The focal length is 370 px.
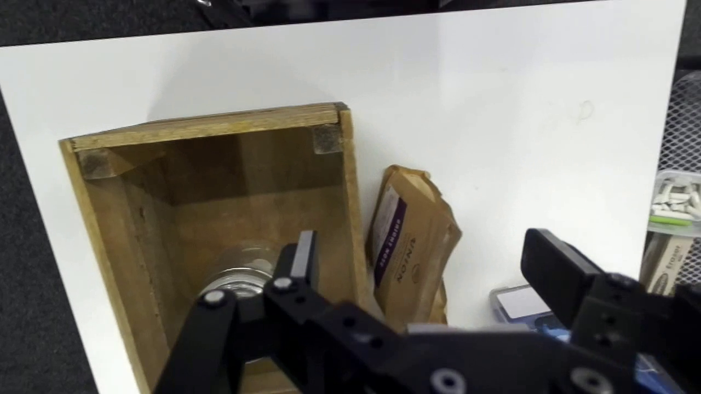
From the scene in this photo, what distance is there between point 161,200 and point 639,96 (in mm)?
561

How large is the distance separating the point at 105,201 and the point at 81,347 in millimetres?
1344

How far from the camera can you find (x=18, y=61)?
388 mm

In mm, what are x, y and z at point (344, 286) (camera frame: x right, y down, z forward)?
(0, 116, 484)

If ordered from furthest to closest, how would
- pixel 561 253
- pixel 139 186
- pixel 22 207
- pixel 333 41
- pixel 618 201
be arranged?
1. pixel 22 207
2. pixel 618 201
3. pixel 333 41
4. pixel 139 186
5. pixel 561 253

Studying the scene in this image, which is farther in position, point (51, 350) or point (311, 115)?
point (51, 350)

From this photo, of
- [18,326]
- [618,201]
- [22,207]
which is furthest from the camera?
[18,326]

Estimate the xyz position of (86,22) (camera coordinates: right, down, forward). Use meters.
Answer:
(-0.730, -0.491, 1.059)

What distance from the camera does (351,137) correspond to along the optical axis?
29.1 cm

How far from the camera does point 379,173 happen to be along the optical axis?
44.6 centimetres

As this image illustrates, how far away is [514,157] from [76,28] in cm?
121.9

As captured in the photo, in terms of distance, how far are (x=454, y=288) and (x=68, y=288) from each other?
486 millimetres

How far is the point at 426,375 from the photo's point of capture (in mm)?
72

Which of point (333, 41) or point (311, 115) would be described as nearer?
point (311, 115)

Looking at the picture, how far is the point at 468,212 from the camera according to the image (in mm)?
467

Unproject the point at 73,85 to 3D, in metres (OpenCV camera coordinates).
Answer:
(-0.288, -0.118, 0.398)

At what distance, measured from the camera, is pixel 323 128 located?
11.31 inches

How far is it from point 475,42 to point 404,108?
10.3cm

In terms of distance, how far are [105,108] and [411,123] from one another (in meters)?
0.337

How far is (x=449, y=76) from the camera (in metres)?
0.420

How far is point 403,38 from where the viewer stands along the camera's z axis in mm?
406

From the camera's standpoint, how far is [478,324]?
51.4cm

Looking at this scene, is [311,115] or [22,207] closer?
[311,115]
